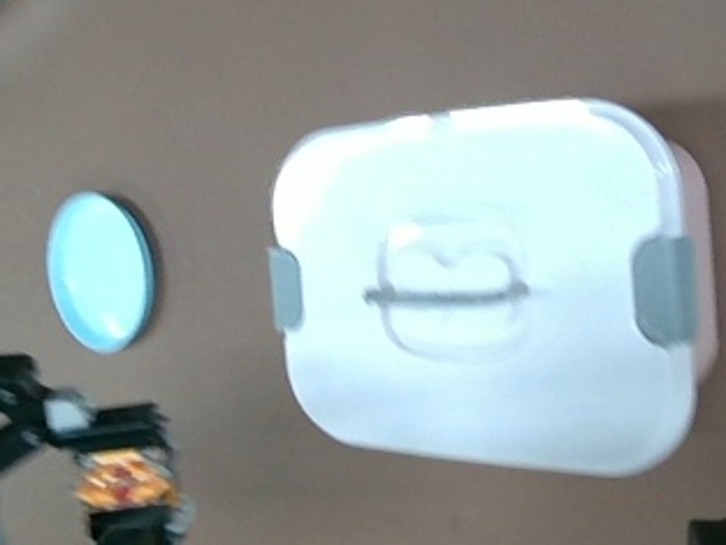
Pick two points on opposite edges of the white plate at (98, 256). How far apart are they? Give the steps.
Physical size ≈ 18.9 cm
Edge pixels: (100, 193), (100, 351)
Size in pixels = 351 - 193 = 158 px
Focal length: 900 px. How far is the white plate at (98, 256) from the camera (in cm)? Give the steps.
Depth = focal length · physical size / size in pixels = 900 · 18.9 / 158 = 107.7 cm
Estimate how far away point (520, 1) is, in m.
0.749
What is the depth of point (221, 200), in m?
0.957
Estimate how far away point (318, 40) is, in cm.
86.6
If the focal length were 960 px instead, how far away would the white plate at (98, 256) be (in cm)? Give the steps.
Depth = focal length · physical size / size in pixels = 960 · 18.9 / 158 = 114.8 cm
